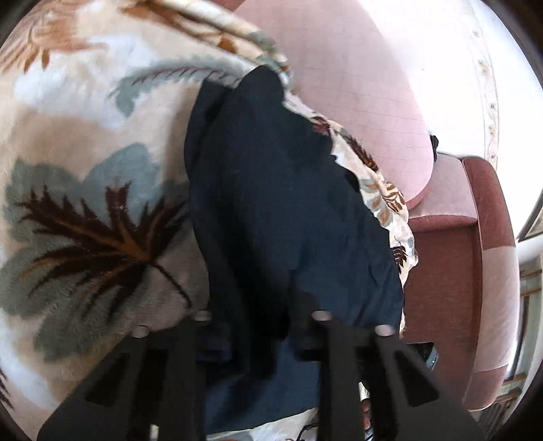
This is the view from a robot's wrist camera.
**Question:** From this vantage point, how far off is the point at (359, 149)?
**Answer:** 14.6 in.

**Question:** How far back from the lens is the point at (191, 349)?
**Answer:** 2.5 in.

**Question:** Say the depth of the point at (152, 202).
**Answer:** 4.8 in.

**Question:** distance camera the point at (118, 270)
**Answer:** 3.9 in.

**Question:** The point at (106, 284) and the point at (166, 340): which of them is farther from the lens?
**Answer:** The point at (106, 284).

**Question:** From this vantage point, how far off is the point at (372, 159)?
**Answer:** 15.5 in.

